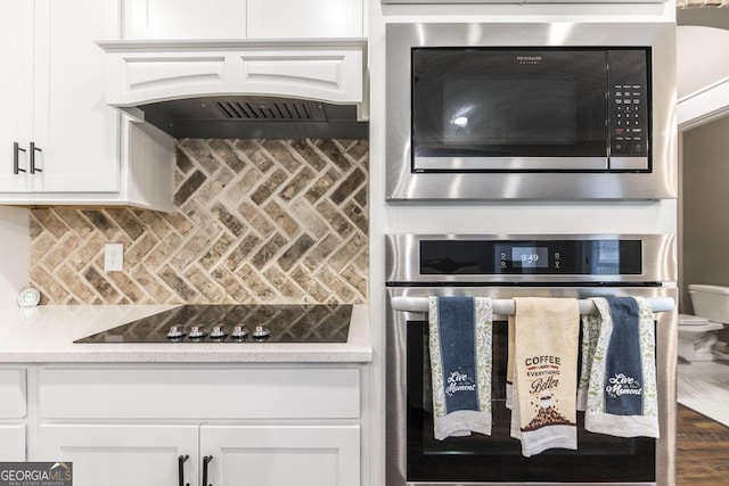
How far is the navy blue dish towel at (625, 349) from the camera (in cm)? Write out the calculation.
Edge pixels: (623, 296), (623, 416)
Physical size ~ 28.6 cm
Size in pixels = 416 - 296 = 120 px
Focal length ~ 460 px
Depth = focal length * physical size / size in pixels = 460 * 28.6 / 120 = 109.6 cm
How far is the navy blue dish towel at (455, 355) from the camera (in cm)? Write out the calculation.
Edge pixels: (455, 296), (460, 410)
Physical size ~ 27.5 cm
Size in pixels = sqrt((460 - 455)**2 + (410 - 296)**2) = 114 px
Depth = focal length * physical size / size in pixels = 460 * 27.5 / 114 = 111.0 cm
